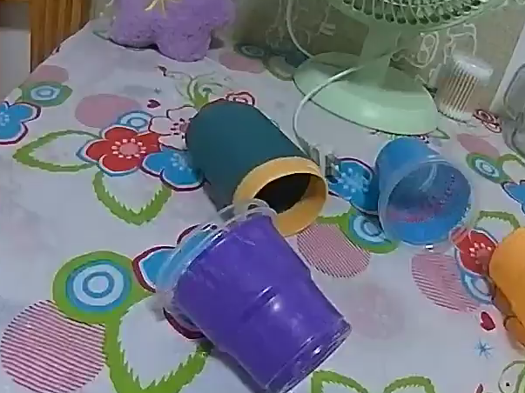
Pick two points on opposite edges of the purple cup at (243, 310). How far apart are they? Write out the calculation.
Actual size ≈ 6.0 cm
Endpoints: (212, 342), (298, 256)
Size in the image = √((298 − 212)² + (342 − 256)²) = 122 px
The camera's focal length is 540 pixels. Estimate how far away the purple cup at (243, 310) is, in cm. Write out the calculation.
Distance from the camera = focal length × actual size / size in the image = 540 × 6.0 / 122 = 26.6 cm
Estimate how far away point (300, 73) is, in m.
0.588
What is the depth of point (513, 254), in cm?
34.8
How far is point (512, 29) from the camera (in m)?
0.608
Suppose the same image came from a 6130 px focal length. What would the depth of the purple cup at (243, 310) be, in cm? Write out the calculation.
Distance from the camera = focal length × actual size / size in the image = 6130 × 6.0 / 122 = 301.5 cm
